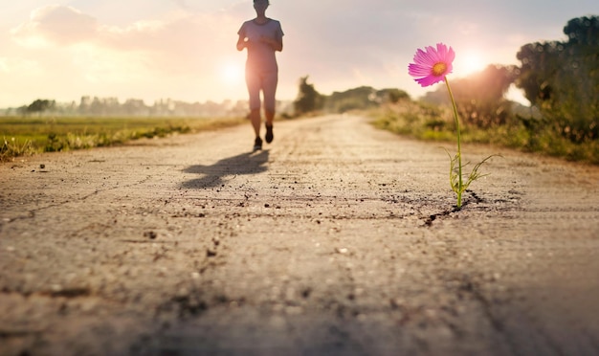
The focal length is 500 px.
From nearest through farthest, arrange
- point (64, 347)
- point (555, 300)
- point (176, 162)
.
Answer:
1. point (64, 347)
2. point (555, 300)
3. point (176, 162)

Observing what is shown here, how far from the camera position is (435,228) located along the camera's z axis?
2240 mm

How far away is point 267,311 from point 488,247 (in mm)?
1037

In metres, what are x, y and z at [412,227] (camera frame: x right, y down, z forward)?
(0.51, 0.22, 2.24)

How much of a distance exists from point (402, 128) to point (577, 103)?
7.06 m

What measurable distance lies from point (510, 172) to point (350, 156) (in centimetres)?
190

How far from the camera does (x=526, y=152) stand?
289 inches

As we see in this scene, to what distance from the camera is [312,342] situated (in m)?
1.10

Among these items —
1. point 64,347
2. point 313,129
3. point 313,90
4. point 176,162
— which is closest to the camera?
point 64,347

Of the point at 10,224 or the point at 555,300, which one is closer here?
the point at 555,300

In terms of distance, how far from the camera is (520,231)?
219 cm

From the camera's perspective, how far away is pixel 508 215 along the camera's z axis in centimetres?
254

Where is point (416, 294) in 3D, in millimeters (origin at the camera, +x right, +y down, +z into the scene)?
(329, 326, 1394)

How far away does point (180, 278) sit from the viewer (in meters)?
1.50

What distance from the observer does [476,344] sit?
1114 millimetres

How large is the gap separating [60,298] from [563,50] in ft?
29.6

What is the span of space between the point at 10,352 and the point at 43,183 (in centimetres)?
260

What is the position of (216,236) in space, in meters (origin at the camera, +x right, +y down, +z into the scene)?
(-0.33, 0.24, 2.01)

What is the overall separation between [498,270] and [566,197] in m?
1.85

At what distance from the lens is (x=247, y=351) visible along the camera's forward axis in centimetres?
106

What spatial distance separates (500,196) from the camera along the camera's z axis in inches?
124

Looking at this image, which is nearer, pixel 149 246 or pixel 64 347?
pixel 64 347

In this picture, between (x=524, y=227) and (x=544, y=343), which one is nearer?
(x=544, y=343)
